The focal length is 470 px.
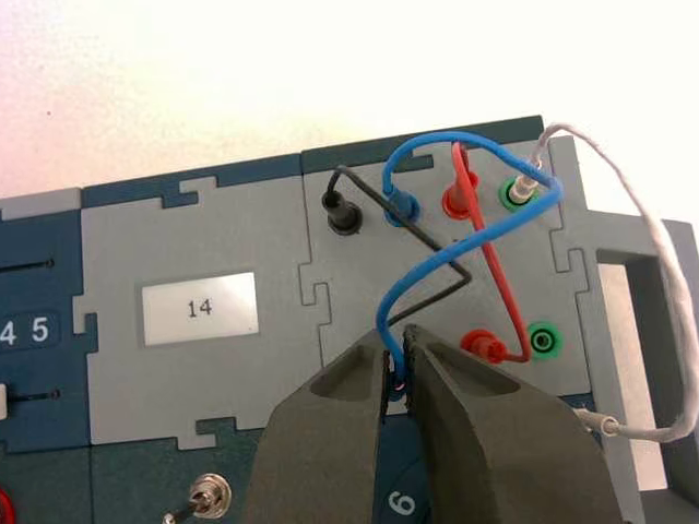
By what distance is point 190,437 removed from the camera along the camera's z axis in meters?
0.187

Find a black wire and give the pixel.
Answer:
(346, 210)

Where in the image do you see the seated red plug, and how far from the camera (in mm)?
(483, 345), 172 mm

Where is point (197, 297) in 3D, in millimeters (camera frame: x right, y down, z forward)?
(-63, 15, 195)

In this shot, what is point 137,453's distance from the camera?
18.9cm

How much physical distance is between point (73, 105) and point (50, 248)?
6.20 inches

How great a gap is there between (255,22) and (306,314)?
0.208 meters

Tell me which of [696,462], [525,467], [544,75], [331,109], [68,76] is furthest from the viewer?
[68,76]

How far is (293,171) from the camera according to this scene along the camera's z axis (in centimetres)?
19.6

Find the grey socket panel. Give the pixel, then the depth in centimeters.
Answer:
(346, 295), 18.6 centimeters

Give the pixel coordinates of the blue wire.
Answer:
(404, 204)

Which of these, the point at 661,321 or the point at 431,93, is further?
the point at 431,93

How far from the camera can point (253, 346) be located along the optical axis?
0.619 feet

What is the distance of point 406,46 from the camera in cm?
27.1

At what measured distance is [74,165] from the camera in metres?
0.308

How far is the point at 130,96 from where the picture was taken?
30.8cm

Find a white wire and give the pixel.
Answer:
(683, 300)

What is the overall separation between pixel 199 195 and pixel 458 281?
0.113 m

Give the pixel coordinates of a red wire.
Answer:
(455, 200)

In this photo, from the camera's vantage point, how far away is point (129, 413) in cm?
19.2

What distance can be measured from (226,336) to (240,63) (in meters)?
0.188

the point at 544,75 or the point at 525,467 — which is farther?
the point at 544,75

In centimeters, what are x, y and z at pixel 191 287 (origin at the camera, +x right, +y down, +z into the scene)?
(-6.5, 1.1, 19.5)
